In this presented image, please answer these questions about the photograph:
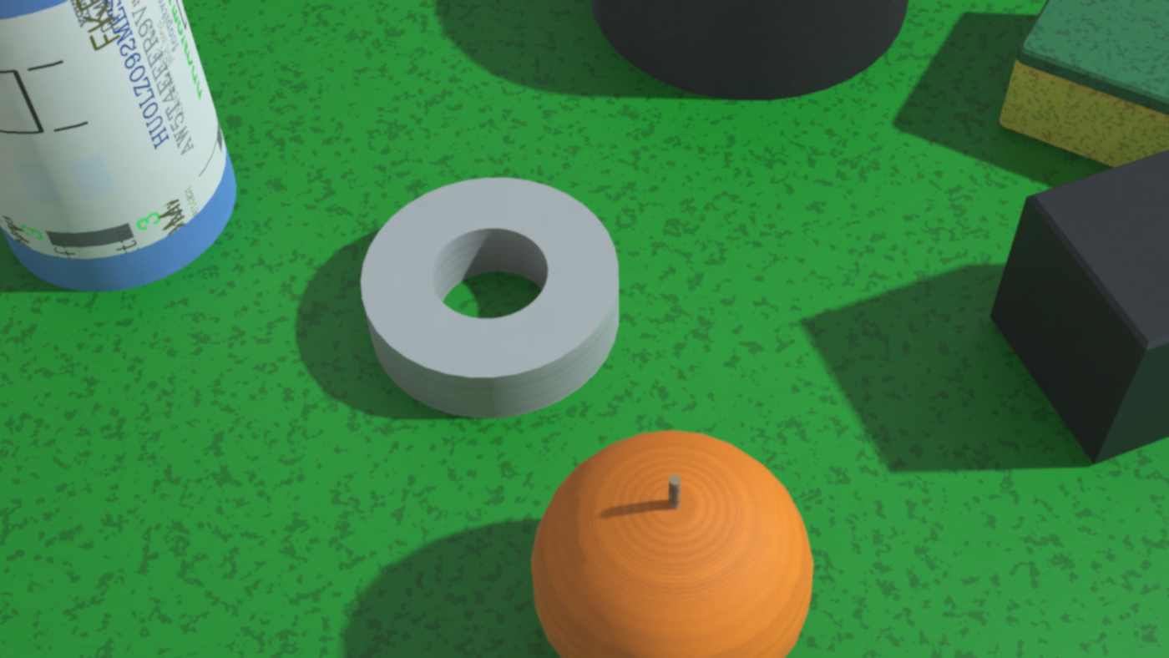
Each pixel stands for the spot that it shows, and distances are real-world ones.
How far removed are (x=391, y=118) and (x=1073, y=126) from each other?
0.684ft

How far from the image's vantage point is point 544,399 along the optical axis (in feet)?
1.33

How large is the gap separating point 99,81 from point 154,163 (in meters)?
0.03

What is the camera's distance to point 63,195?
0.40 metres

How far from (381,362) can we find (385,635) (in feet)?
0.27

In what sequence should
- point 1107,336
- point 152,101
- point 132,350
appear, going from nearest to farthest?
point 1107,336, point 152,101, point 132,350

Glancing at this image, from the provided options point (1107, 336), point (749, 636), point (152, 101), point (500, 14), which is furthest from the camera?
point (500, 14)

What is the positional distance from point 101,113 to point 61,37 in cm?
2.7

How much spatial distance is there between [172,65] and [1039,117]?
0.25m

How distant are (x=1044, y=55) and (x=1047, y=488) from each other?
0.429 ft

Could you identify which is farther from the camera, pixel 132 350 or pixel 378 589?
pixel 132 350

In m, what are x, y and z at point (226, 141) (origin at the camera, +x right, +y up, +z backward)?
(-0.112, 0.059, -0.472)

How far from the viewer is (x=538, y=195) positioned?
0.43 metres

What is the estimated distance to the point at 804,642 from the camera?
36.5 cm

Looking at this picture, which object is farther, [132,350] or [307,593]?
[132,350]

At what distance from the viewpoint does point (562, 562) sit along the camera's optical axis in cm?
32.5

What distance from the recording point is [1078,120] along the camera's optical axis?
44.8cm

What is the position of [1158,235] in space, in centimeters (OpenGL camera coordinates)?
(14.1, 2.3, -37.1)

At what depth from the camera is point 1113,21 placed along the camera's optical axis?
44.6 cm

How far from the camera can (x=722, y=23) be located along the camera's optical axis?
454 mm

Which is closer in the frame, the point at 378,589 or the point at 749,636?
the point at 749,636

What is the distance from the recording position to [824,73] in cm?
47.3

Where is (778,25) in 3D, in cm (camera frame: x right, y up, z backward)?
(5.8, 9.1, -45.2)
